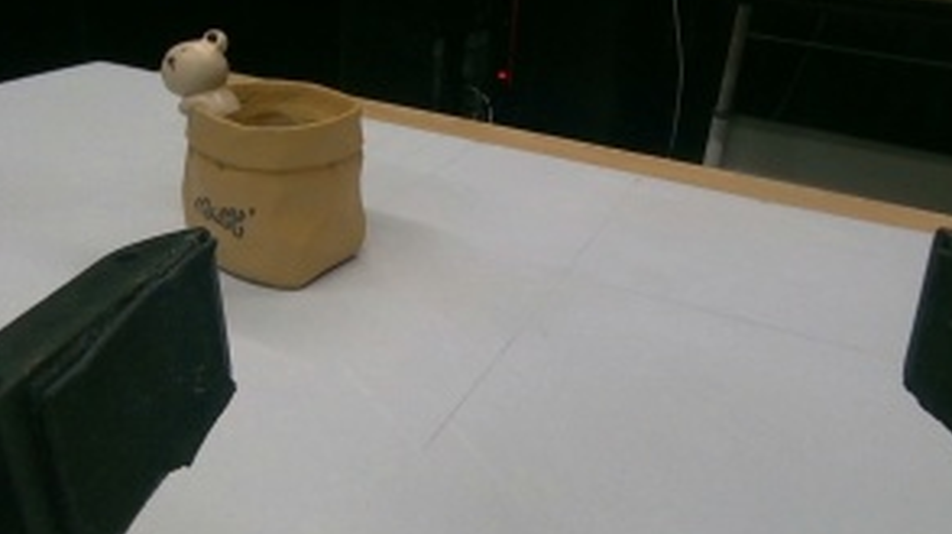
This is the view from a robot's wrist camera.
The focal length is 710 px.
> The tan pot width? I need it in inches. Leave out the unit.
3.1
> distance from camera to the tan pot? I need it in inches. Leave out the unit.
11.7
